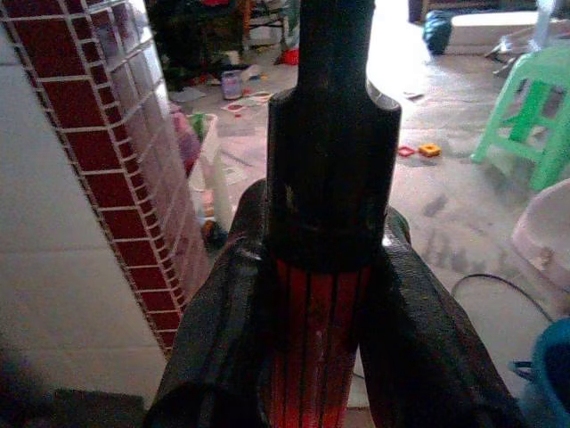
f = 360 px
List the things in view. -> Black gripper, red tiles, green stool, floor, blue container, clutter
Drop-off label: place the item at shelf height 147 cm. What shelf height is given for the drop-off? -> 147 cm
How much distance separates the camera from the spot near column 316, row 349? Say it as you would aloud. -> seven centimetres
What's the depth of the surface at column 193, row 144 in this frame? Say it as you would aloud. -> seventy-nine centimetres
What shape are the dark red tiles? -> The dark red tiles are rectangular.
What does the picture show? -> A black and red gripper points into a cluttered room with a tiled wall edge on the left and a green plastic stool on the right.
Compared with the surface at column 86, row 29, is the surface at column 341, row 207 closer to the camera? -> yes
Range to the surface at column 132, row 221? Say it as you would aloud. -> forty-three centimetres
